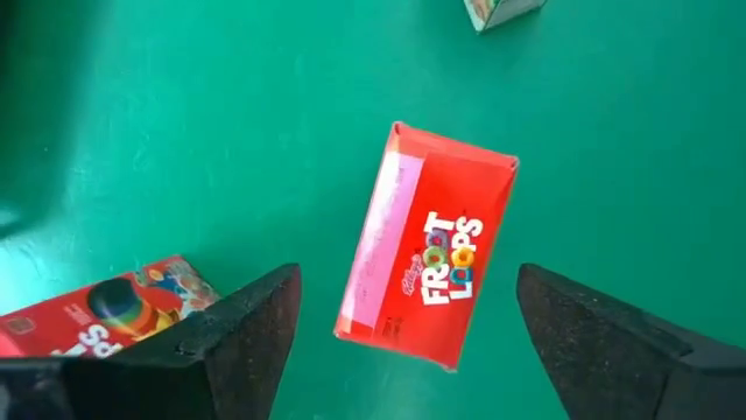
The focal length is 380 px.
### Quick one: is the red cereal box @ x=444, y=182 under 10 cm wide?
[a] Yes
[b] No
a

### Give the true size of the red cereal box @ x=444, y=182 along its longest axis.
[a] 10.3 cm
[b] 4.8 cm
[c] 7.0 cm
c

